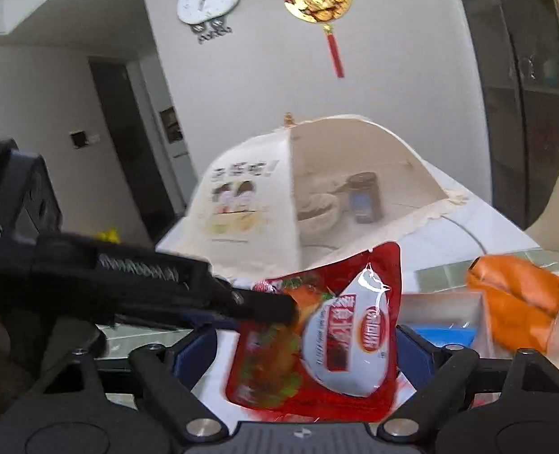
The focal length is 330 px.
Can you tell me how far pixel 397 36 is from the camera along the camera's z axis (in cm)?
158.9

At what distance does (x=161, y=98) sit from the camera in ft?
11.798

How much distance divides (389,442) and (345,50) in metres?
1.945

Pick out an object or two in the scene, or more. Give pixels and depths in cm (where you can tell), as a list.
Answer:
- red snack packet (342, 341)
- orange bag (523, 301): 28.2 cm
- open pink box (441, 306): 34.2 cm
- cream mesh food cover (298, 180)
- blue packet (446, 335): 28.6 cm

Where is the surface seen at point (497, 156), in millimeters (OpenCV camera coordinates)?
(1277, -444, 1649)

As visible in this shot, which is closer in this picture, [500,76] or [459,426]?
[459,426]

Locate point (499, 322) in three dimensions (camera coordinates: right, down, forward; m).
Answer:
(0.253, 0.106, 0.312)

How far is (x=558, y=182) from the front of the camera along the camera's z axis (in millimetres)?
826

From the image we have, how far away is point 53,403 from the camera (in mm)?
52

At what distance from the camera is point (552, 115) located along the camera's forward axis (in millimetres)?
1009

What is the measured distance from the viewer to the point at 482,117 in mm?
1690

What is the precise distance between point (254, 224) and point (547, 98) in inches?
53.41

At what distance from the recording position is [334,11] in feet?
5.136

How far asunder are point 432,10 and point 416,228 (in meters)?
1.636

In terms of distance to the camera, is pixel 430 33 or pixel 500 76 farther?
pixel 430 33

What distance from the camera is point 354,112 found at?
1.799m

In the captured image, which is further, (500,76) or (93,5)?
(93,5)

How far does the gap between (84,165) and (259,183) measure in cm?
251.8
